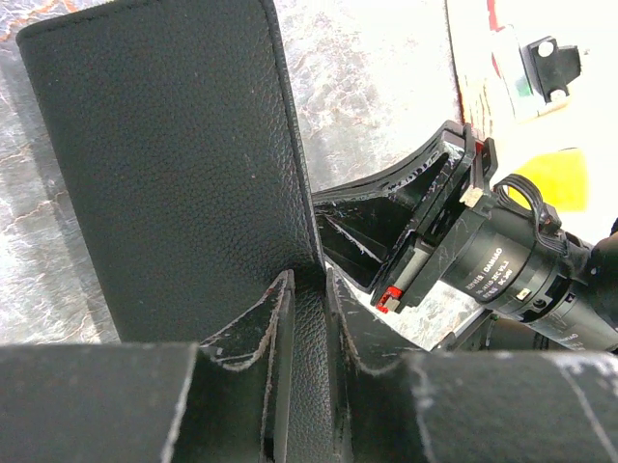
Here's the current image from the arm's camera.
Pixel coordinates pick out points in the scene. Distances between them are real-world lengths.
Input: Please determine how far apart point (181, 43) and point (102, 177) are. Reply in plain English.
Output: About 6.0 cm apart.
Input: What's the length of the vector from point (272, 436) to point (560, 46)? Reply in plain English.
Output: Close to 17.3 cm.
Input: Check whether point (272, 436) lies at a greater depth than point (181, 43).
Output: nope
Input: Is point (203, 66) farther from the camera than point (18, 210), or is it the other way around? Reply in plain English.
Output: My answer is point (18, 210).
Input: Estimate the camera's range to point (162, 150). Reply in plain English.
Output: About 14.5 cm from the camera.
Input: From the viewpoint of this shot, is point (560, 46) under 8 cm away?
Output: nope
